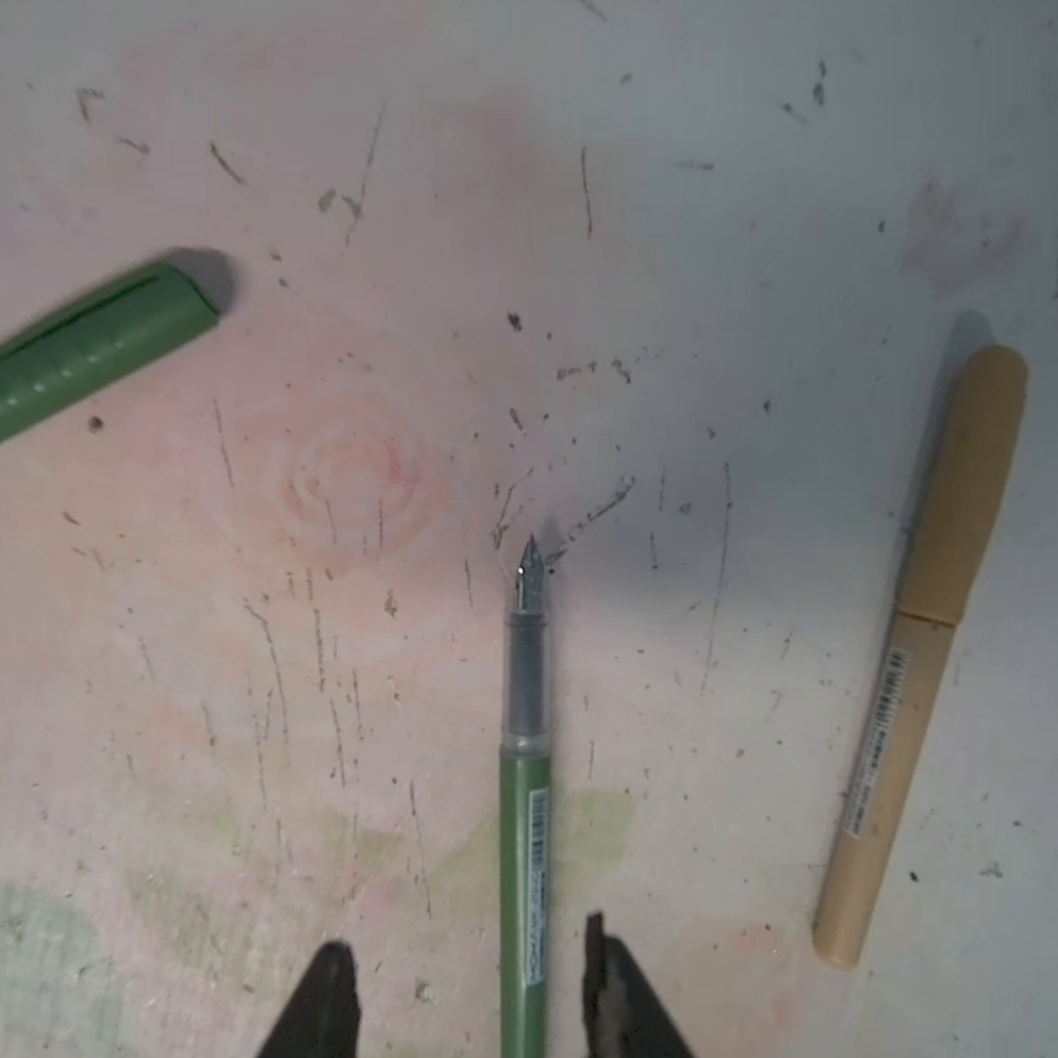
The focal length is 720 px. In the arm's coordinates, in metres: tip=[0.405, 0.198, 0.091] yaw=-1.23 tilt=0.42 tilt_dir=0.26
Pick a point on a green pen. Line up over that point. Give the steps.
Green pen: at (522, 873)
Spot straight below the gripper: (442, 782)
Gap right in the picture ≈ 0.017 m
Gap up in the picture ≈ -0.017 m
Picture right, in the arm's axes = (cos(yaw), sin(yaw)) = (cos(-1.23), sin(-1.23)) = (0.334, -0.942)
Picture up, in the arm's axes = (-sin(yaw), cos(yaw)) = (0.942, 0.334)
Move = gap right × picture right + gap up × picture up = 0.017 × (0.334, -0.942) + (-0.017) × (0.942, 0.334) = (-0.010, -0.022) m
Target = tip + move = (0.405, 0.198) + (-0.010, -0.022) = (0.395, 0.176) m
Distance to move = √((-0.010)² + (-0.022)²) = 0.024 m
Lined up before moving (within 0.02 m)? 0.024 ≥ 0.02, so no
